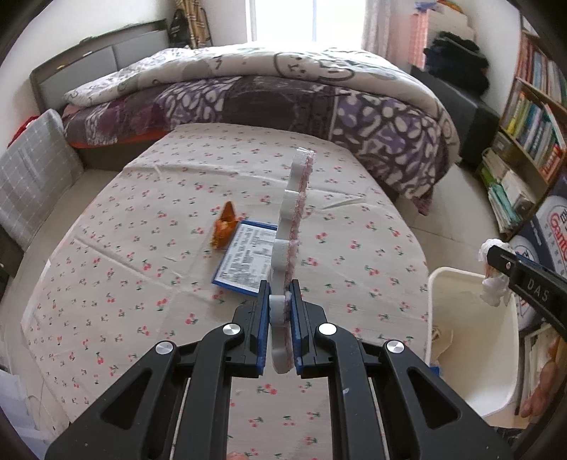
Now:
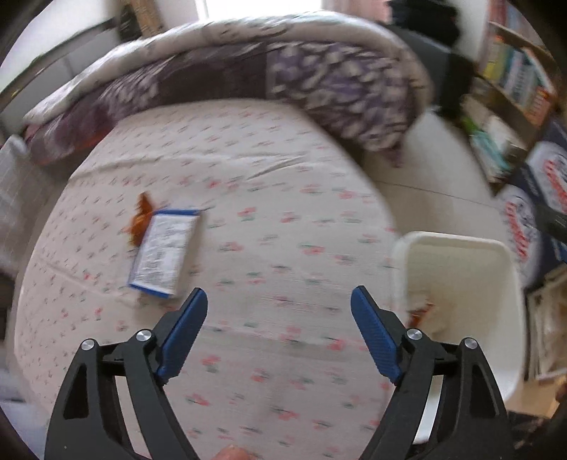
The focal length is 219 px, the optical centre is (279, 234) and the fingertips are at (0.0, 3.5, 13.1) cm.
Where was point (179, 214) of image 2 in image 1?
[267, 227]
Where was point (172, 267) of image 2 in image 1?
[263, 271]
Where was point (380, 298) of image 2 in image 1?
[419, 312]
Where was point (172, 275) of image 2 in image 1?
[262, 278]
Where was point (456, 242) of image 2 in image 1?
[471, 278]
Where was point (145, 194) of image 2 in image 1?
[231, 204]
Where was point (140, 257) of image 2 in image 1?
[228, 259]
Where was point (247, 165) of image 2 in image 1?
[321, 197]
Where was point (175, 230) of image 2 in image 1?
[263, 240]
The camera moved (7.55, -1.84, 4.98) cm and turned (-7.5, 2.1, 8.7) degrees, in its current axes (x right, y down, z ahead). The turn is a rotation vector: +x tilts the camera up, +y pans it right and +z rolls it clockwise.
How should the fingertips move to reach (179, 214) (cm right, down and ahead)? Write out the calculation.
In image 1: (267, 227)
Lens distortion: too large to triangulate
Depth by eye ≈ 20.8 cm
Right of the camera ≈ -10.2 cm
Down from the camera ≈ -2.1 cm
From the fingertips = (right, down, depth) - fingertips = (-10.2, -2.1, 20.8) - (0.0, 3.5, 13.1) = (-10.2, -5.6, 7.7) cm
If I closed now, would that point be between the fingertips? no
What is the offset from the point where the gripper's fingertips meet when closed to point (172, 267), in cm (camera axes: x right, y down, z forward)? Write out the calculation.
In image 1: (263, 271)
Lens distortion: too large to triangulate
Depth by eye ≈ 18.1 cm
Right of the camera ≈ -9.8 cm
Down from the camera ≈ 3.0 cm
From the fingertips = (right, down, depth) - fingertips = (-9.8, 3.0, 18.1) - (0.0, 3.5, 13.1) = (-9.8, -0.5, 5.0) cm
If I closed now, would that point be between the fingertips? no
